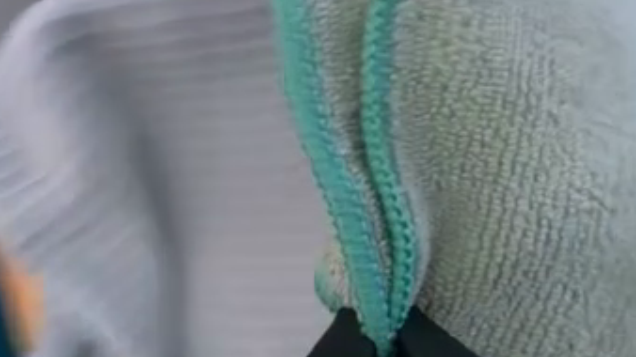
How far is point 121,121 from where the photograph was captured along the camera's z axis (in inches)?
8.28

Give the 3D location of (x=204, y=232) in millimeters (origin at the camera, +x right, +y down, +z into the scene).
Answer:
(-43, 20, 229)

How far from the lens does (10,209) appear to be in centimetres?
20.1

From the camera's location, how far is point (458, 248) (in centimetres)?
11.2

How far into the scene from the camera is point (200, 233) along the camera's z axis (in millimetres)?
230

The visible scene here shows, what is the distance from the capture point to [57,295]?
206 millimetres

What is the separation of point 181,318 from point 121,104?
81mm

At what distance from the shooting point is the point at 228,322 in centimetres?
21.9

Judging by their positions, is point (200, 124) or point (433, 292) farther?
point (200, 124)

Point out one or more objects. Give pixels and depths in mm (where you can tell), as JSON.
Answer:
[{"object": "darker green stitched hem", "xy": [379, 96]}, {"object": "pale grey towel", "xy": [136, 207], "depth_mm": 218}]

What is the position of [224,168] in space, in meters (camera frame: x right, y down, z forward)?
(-0.034, -0.003, 0.224)

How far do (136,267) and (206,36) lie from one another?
8.4cm

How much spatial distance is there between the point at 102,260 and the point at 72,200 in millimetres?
24

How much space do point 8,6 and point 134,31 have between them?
172.6 centimetres

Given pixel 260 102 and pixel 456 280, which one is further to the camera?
pixel 260 102

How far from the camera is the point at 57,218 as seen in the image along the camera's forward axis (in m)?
0.20

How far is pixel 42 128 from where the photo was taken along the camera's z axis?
0.19 meters

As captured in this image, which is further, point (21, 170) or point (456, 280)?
point (21, 170)
